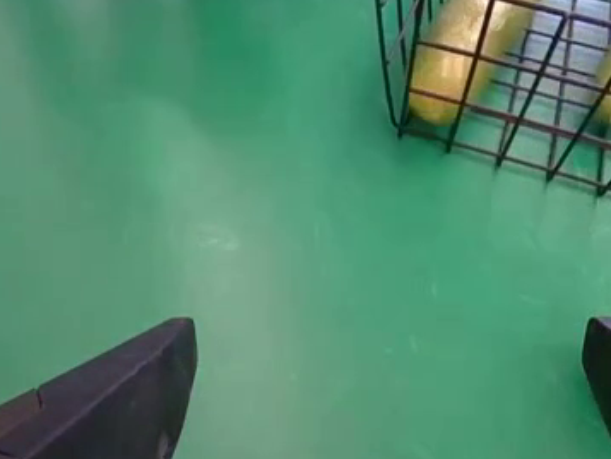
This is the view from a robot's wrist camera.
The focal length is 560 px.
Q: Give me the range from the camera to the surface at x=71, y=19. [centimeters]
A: 32.9
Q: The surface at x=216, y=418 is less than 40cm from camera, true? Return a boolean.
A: True
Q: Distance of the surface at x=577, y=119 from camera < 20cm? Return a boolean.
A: False
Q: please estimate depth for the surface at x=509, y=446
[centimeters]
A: 18.6
